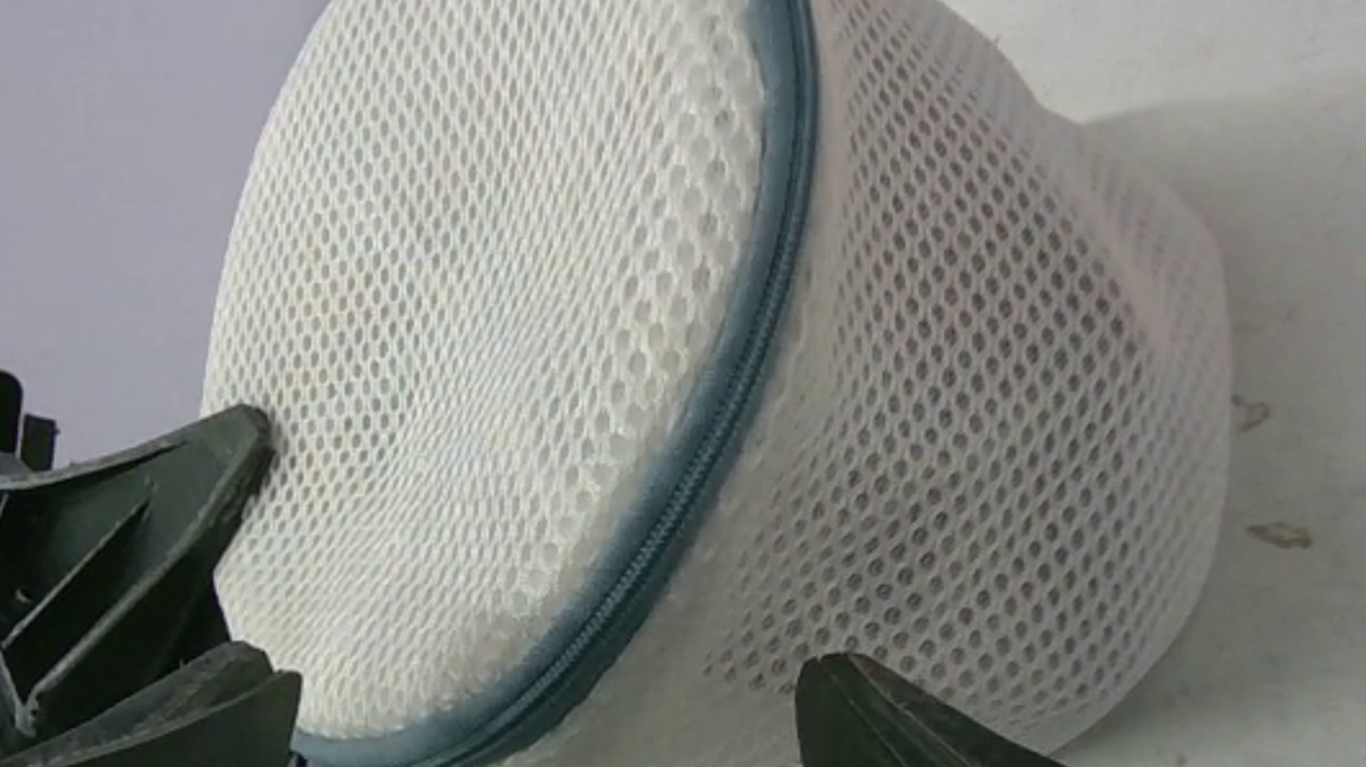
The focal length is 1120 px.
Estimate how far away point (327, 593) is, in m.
0.20
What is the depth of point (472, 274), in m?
0.18
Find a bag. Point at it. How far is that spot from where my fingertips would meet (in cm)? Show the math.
Where the fingertips would meet: at (540, 668), depth ≈ 14.9 cm
Bag: at (719, 338), depth ≈ 13.1 cm
Ahead = object depth − fingertip depth = 13.1 − 14.9 = -1.8 cm
Right of the fingertips ≈ 2.1 cm
Down from the fingertips ≈ -4.1 cm
Distance = √(ahead² + right² + down²) = √((-1.8)² + 2.1² + (-4.1)²) = 4.9 cm
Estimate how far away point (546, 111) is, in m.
0.17
